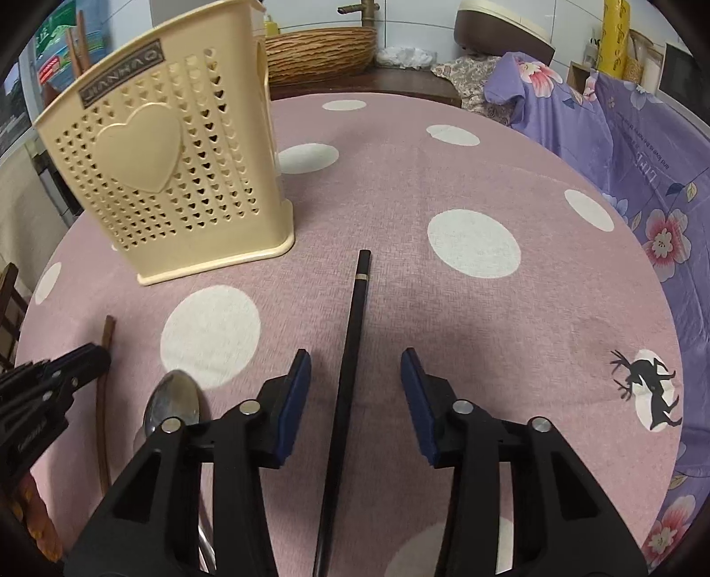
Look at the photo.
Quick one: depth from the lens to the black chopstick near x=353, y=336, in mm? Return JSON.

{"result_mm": 136}

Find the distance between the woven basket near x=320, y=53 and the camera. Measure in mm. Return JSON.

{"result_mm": 433}

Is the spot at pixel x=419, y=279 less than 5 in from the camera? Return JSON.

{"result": false}

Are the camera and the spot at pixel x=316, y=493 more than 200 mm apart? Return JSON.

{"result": false}

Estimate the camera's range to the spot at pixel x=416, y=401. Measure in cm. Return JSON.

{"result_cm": 9}

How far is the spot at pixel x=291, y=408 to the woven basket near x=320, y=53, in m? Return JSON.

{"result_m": 0.66}

